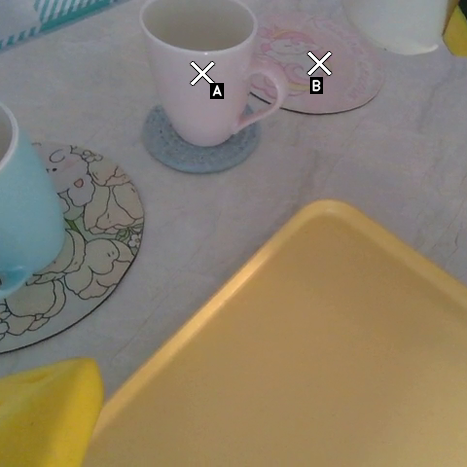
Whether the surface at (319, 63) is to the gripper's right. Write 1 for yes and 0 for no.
1
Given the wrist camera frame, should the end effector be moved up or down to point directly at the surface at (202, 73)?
up
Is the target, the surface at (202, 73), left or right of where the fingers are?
left
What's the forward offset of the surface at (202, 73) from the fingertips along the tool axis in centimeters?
21.6
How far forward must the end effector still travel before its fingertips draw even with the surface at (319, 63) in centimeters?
40.7
